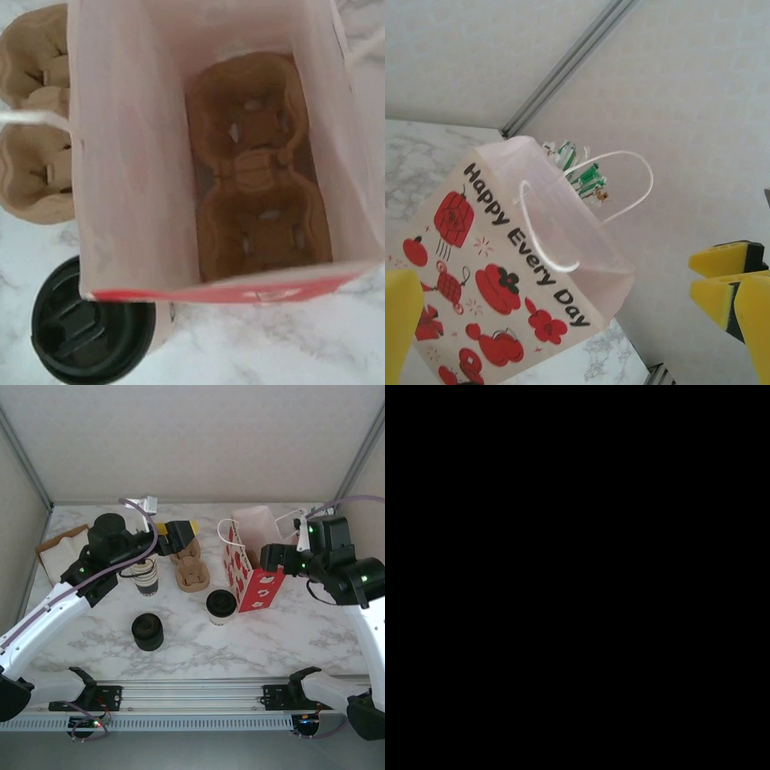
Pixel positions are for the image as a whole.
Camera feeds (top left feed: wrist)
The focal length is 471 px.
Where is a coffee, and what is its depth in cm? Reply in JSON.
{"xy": [88, 324], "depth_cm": 30.8}
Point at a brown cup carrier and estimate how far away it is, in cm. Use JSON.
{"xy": [255, 176], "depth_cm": 39.6}
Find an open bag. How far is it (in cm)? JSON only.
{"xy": [219, 14], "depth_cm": 36.6}
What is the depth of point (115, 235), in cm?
21.1
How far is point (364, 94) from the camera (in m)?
0.448
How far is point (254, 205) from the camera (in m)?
0.413
